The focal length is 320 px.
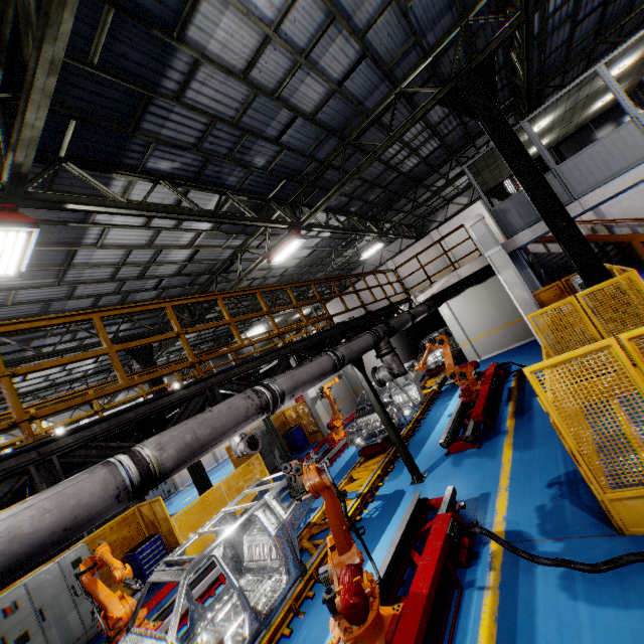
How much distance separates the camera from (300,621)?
5289mm

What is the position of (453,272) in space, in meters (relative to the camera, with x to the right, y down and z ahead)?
(4.91, -1.86, 12.03)

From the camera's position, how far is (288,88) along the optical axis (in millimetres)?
7098

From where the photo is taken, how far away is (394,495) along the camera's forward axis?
757 cm

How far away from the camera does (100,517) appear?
2.91 meters

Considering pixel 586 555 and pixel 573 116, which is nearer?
pixel 586 555

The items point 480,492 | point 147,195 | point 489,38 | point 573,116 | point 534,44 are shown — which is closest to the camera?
point 480,492

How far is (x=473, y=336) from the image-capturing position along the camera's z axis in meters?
15.5

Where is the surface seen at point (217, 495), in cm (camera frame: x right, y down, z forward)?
(-373, 621, 1152)

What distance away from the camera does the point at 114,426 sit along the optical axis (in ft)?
12.1

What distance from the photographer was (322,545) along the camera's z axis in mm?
6590

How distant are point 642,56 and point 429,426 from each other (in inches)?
525

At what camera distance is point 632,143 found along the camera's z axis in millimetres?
8961

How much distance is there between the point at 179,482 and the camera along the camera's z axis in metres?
25.6

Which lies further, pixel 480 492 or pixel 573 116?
pixel 573 116

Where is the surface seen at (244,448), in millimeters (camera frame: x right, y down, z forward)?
(-2182, 3533, 9008)

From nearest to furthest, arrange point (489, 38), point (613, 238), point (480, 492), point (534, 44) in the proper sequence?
point (480, 492), point (489, 38), point (534, 44), point (613, 238)

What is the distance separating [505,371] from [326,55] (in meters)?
11.3

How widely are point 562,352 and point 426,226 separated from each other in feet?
59.5

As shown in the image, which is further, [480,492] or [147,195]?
[147,195]

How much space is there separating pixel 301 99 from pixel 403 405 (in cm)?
1068

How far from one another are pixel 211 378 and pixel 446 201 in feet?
72.9

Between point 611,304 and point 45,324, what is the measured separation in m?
9.58
